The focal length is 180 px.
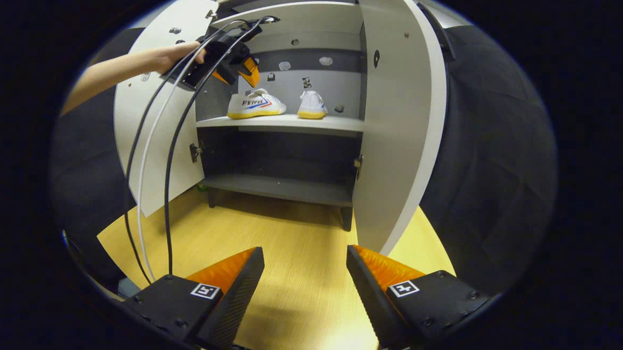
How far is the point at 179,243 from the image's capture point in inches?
13.32

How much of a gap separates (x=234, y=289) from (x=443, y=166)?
1014 millimetres

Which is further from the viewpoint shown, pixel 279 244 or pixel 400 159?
pixel 279 244

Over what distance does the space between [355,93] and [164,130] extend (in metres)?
0.62

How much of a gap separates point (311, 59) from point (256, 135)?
1.398 ft

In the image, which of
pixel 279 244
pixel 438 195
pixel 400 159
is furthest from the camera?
pixel 438 195

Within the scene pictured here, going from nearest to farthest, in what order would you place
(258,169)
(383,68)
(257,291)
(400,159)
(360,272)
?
(360,272) < (400,159) < (383,68) < (257,291) < (258,169)

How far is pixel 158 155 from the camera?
27.6 cm

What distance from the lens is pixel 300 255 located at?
0.37 m

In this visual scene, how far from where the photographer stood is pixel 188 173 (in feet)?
1.28

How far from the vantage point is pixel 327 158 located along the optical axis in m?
0.68

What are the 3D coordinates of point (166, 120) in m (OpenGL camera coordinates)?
(-0.350, 0.153, -0.280)

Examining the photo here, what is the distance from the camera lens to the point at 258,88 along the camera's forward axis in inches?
22.66

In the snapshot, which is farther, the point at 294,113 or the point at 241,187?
the point at 294,113

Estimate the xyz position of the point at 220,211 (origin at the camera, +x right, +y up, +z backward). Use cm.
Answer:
(-30.5, -14.0, -50.7)

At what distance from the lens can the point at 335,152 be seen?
0.67m

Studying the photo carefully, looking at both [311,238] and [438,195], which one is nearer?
[311,238]

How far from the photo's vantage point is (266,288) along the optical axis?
0.28 meters

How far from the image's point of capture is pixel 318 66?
50.8cm

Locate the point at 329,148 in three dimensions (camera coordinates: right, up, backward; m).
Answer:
(0.074, 0.119, -0.668)

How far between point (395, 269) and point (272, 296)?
298 millimetres

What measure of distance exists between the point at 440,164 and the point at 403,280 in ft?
3.15

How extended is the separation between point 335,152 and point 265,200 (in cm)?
33.9
